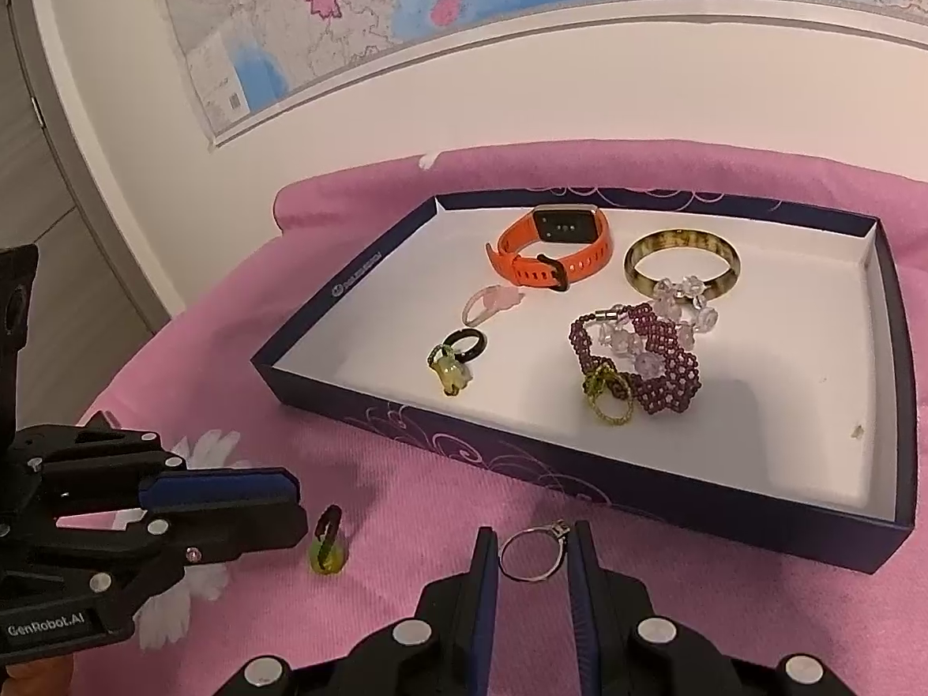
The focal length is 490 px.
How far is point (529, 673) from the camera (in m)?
0.13
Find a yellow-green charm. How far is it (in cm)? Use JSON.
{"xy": [453, 374], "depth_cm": 21.2}
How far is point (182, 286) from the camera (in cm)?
103.2
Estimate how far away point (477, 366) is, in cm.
22.6
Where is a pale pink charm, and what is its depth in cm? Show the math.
Pixel: (492, 302)
Opposite edges: (462, 317), (517, 287)
Apparent span = √((517 − 462)² + (317 − 287)²) = 63 px
Actual span ≈ 3.4 cm
Distance = focal length × actual span / apparent span = 490 × 3.4 / 63 = 26.4 cm
